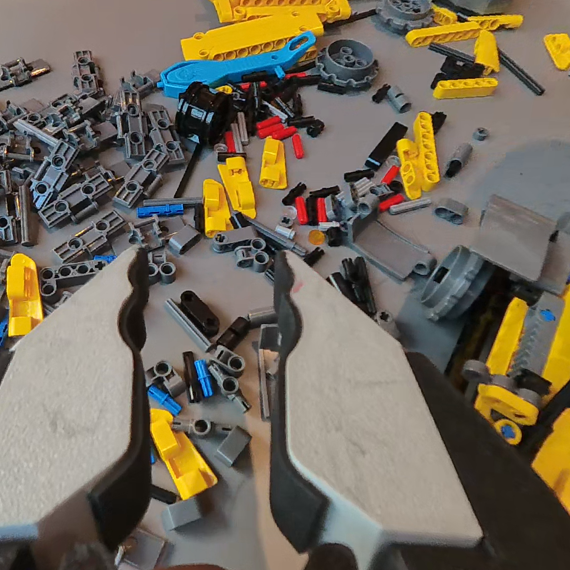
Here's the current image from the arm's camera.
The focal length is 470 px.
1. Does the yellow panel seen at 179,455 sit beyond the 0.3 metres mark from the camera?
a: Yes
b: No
b: No
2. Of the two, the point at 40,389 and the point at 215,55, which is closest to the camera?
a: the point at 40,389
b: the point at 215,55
a: the point at 40,389
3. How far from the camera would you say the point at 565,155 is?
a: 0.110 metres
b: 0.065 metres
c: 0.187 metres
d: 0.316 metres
d: 0.316 metres
